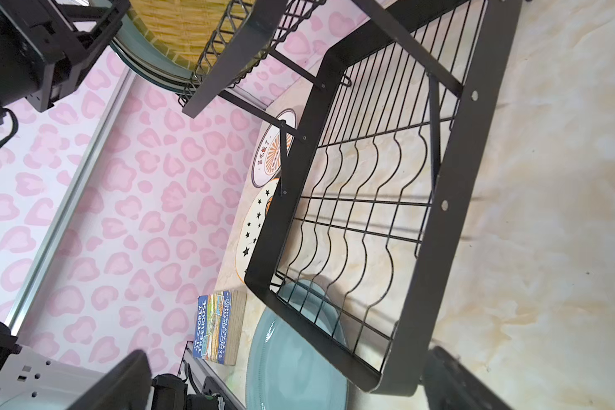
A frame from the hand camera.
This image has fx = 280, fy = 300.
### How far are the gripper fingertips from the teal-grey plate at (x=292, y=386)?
Estimated at 13.4 inches.

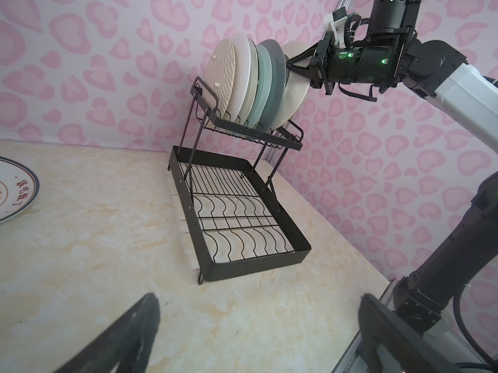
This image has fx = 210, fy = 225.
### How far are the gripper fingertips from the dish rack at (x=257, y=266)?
Estimated at 14.3 inches.

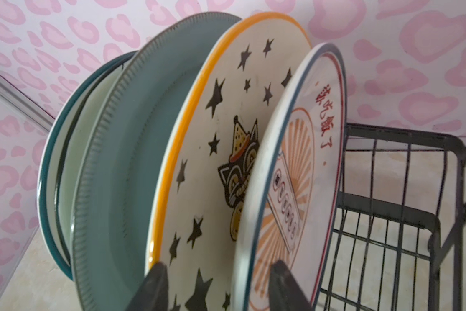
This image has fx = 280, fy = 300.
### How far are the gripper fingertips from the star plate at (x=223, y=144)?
Estimated at 2.4 inches.

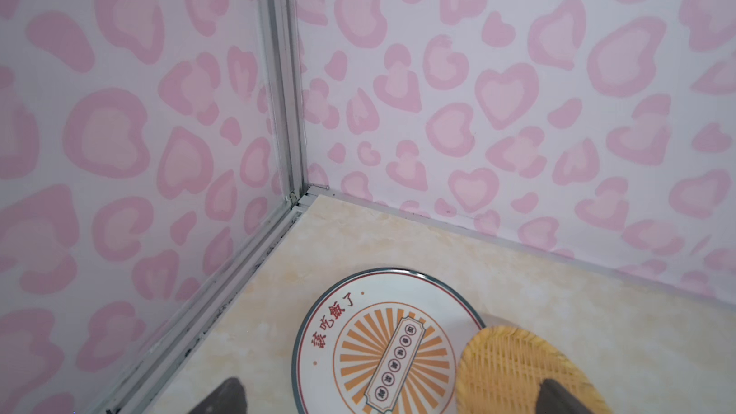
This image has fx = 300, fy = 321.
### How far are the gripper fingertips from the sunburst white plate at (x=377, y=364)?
Estimated at 8.8 inches.

